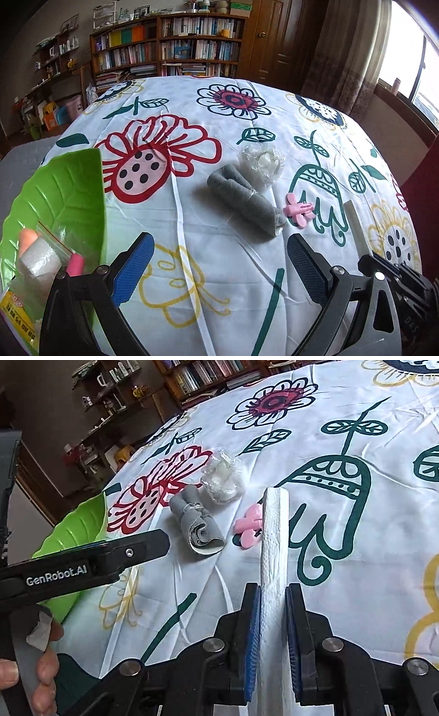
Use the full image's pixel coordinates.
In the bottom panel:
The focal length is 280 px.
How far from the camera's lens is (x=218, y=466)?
24.9cm

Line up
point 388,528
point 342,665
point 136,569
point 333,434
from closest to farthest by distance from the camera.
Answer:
1. point 342,665
2. point 388,528
3. point 333,434
4. point 136,569

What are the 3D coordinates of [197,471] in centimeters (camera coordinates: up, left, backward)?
(7.8, 2.7, -32.5)

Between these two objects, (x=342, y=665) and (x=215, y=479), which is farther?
(x=215, y=479)

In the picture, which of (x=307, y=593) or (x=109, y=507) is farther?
(x=109, y=507)

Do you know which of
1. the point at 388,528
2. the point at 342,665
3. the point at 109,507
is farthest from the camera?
the point at 109,507

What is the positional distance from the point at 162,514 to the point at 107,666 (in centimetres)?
17.0

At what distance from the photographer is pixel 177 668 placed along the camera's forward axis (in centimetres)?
7.0

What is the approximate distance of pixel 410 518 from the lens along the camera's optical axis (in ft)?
0.456

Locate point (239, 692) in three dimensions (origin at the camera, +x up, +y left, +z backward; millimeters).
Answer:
(-41, -3, -65)

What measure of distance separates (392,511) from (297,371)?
0.370 m

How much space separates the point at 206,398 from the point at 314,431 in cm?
194.1

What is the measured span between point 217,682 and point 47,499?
16.030 ft

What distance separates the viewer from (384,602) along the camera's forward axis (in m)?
0.120

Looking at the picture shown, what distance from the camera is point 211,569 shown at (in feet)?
0.679

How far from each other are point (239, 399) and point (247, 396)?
0.054 ft

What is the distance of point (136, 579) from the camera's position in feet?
0.828

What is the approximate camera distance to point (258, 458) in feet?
0.897

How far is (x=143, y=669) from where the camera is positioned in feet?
0.235

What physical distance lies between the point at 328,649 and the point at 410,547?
0.099 m

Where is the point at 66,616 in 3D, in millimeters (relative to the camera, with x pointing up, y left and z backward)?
(-94, 188, -287)

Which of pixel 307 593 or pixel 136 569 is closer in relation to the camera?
pixel 307 593

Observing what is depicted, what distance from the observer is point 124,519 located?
0.360 meters
